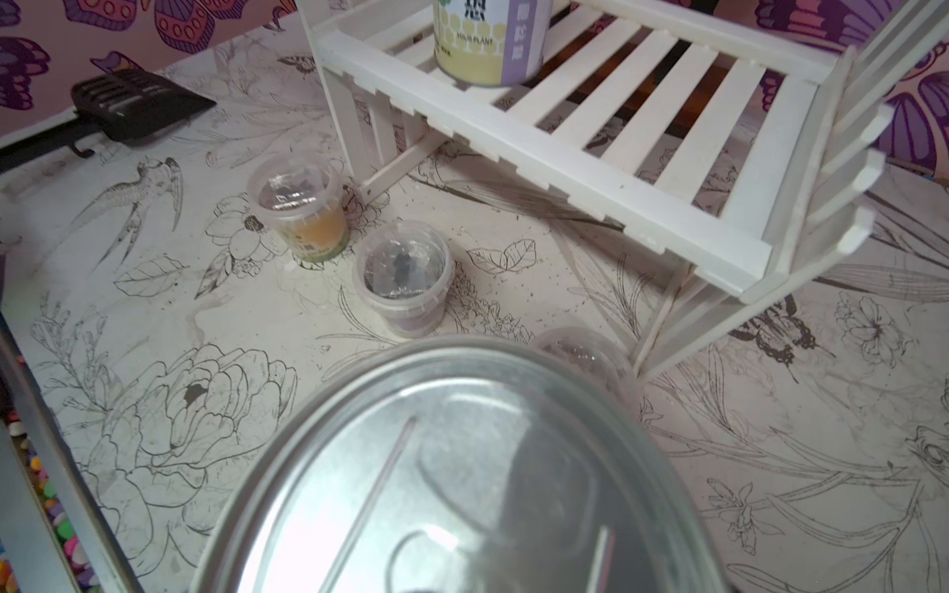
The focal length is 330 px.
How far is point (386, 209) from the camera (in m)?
0.340
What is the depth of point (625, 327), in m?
0.278
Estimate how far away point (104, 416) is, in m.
0.240
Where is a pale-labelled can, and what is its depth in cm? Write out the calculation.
Position in the image: (489, 33)
Edges: (435, 43), (542, 43)
Size in pixels = 542 - 435 = 107 px
Actual size ~ 6.6 cm
Distance from the camera = focal length * actual size / size in pixels = 330 * 6.6 / 107 = 20.4 cm
